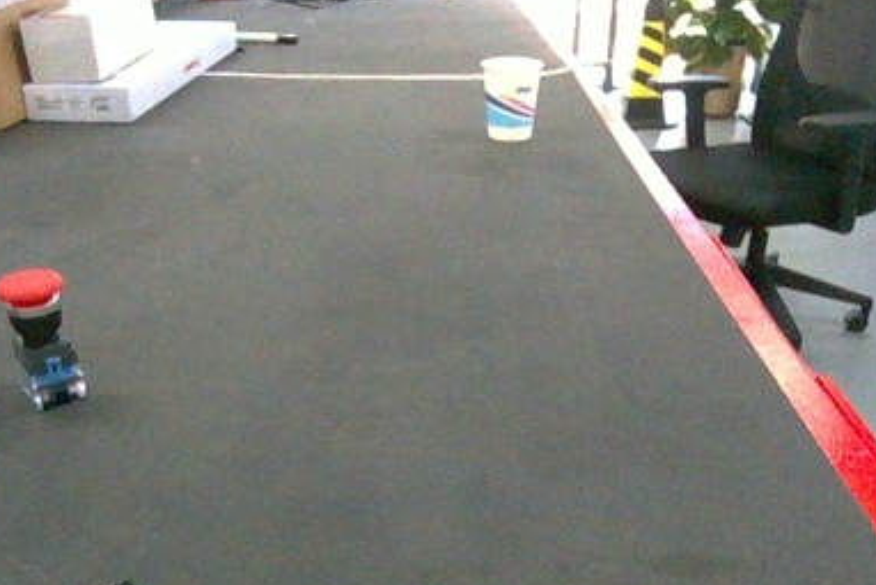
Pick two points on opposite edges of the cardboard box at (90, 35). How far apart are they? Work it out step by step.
Physical size ≈ 9.4 cm
Edges: (85, 3), (97, 80)
Apparent size = √((97 − 85)² + (80 − 3)²) = 78 px
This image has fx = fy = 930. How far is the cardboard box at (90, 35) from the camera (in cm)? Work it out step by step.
Distance = focal length × physical size ÷ apparent size = 930 × 9.4 ÷ 78 = 112.1 cm
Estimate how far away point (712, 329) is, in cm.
68.7
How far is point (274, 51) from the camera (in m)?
1.635
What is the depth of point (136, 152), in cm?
106.7
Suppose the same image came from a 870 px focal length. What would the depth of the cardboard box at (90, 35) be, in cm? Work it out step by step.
Distance = focal length × physical size ÷ apparent size = 870 × 9.4 ÷ 78 = 104.8 cm
